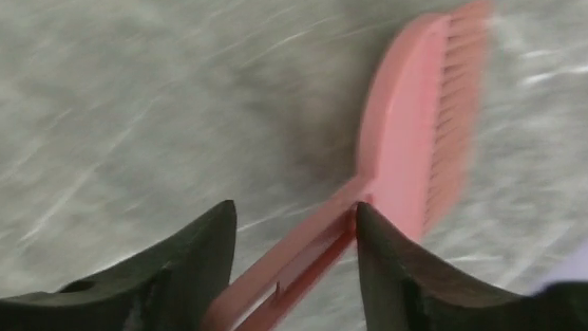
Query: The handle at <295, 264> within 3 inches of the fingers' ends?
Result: yes
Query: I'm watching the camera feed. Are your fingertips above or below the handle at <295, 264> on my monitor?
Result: above
